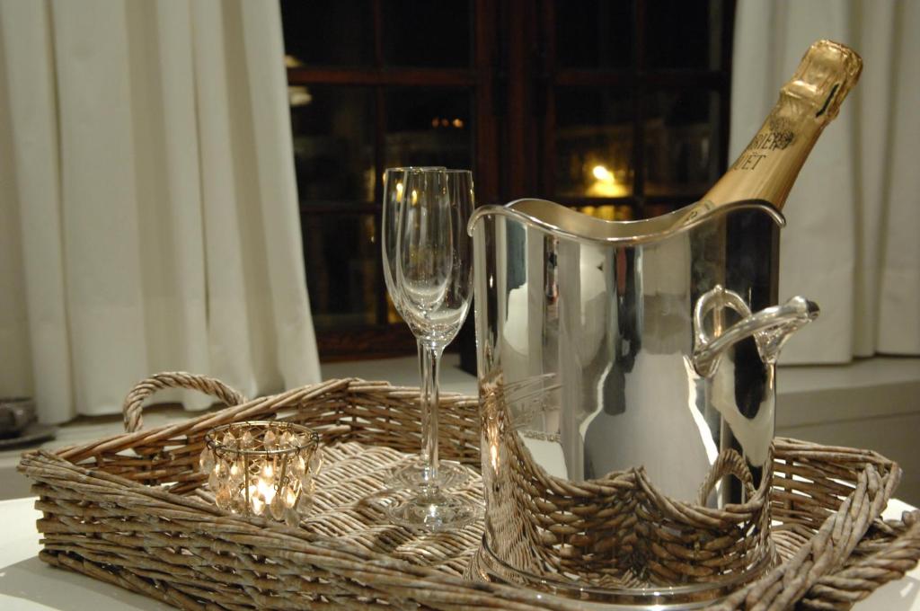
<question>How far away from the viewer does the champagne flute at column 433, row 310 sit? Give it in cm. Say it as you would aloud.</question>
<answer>Ninety-three centimetres.</answer>
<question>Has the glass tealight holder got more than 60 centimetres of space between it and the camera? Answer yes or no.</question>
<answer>Yes.</answer>
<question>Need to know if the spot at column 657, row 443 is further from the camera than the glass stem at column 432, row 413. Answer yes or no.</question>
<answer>No.</answer>
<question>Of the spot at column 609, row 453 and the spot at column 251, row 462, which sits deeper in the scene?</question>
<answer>The spot at column 251, row 462.</answer>
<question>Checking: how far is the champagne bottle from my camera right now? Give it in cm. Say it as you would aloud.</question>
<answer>Eighty-two centimetres.</answer>
